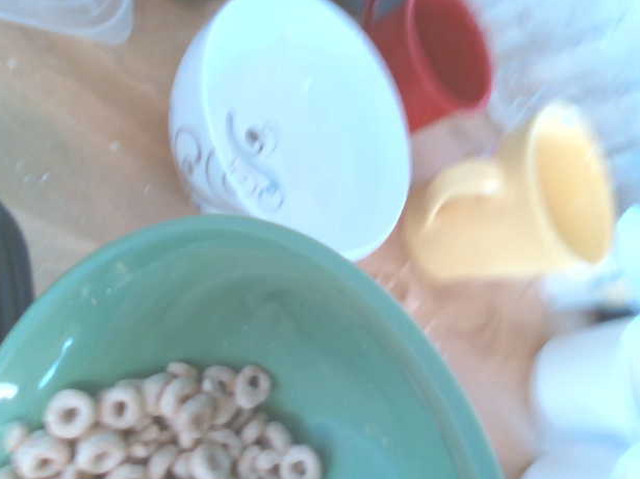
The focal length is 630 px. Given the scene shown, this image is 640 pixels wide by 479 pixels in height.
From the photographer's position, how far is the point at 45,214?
0.937 feet

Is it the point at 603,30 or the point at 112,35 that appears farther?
the point at 603,30

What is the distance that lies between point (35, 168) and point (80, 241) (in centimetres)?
3.8

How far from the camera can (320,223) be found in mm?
359

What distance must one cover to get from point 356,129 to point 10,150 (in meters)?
0.18

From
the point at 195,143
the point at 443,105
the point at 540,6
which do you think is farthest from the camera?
the point at 540,6

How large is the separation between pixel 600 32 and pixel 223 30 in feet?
1.38

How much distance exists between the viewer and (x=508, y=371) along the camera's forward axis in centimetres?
49.6

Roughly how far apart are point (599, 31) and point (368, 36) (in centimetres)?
28.1

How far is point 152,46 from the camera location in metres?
0.34

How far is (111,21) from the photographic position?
32.7 centimetres

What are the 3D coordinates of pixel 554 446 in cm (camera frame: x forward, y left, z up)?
(49.5, -18.2, -16.1)

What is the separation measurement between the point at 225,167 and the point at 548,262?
0.20m

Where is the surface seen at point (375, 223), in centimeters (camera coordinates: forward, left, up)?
(34.1, -3.0, 0.8)

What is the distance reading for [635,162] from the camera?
690mm

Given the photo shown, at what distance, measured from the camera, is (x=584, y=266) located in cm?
37.4

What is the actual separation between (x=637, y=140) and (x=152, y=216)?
55.2 centimetres

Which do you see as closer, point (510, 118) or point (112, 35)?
point (112, 35)

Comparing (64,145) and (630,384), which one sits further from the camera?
(630,384)

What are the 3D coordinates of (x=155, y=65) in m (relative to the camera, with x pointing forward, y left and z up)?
(0.344, 0.089, 0.094)

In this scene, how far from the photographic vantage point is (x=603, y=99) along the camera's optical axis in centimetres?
63.6

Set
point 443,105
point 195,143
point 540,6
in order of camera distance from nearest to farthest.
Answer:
point 195,143
point 443,105
point 540,6

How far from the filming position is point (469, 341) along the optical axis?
47.2cm
